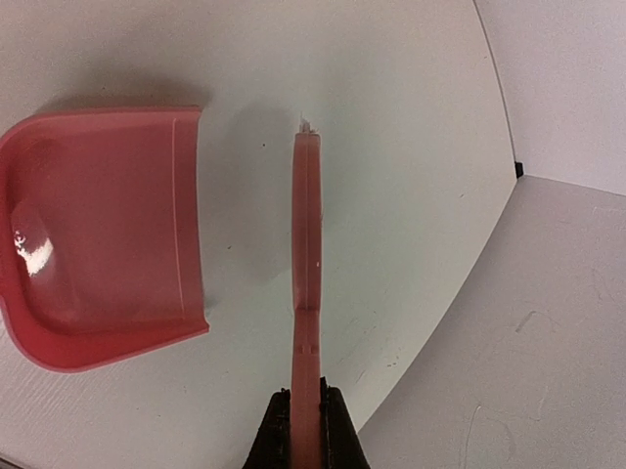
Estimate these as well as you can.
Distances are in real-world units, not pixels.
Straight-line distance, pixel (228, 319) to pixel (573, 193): 62.1 centimeters.
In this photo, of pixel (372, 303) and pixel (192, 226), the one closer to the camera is pixel (192, 226).
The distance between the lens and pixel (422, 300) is 40.2 centimeters.
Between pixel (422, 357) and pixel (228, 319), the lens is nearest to pixel (228, 319).
